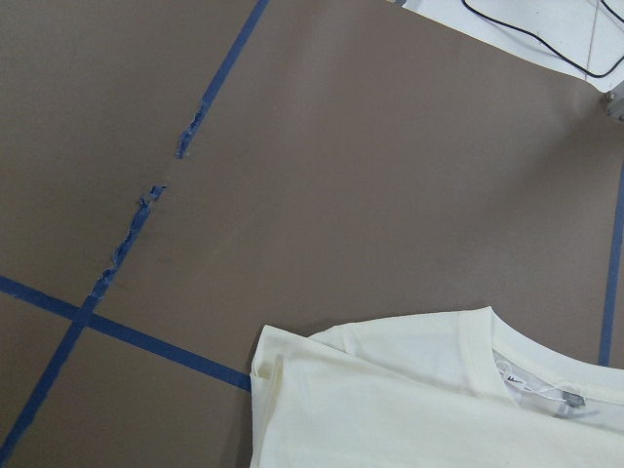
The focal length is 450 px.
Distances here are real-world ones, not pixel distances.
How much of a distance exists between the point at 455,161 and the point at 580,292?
0.158m

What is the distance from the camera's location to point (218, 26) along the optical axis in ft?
1.397

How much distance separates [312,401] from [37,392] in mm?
187

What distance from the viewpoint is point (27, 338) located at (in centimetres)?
31.3

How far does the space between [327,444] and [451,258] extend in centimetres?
18.0

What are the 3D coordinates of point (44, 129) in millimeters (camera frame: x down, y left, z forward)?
(-87, 216, 365)

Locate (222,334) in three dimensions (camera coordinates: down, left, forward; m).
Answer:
(0.073, 0.066, 0.336)

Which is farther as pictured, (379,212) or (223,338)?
(379,212)

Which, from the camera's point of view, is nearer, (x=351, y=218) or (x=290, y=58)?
(x=351, y=218)

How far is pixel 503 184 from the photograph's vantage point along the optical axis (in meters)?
0.421

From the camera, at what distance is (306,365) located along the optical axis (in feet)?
1.100

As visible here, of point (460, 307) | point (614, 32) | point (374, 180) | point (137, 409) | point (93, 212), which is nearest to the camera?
point (137, 409)

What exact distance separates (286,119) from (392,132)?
99 mm

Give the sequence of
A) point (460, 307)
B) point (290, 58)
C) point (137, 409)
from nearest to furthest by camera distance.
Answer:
point (137, 409)
point (460, 307)
point (290, 58)

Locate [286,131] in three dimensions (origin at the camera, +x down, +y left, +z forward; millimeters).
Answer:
(-93, 23, 401)

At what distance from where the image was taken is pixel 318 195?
0.385 m

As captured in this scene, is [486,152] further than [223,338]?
Yes

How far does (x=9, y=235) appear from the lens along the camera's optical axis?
33.4 cm

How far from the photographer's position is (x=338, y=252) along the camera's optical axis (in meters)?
0.372

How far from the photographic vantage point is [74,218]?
0.345m

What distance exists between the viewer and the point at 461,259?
1.272ft

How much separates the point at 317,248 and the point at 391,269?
2.51 inches

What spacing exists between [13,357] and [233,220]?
0.588ft
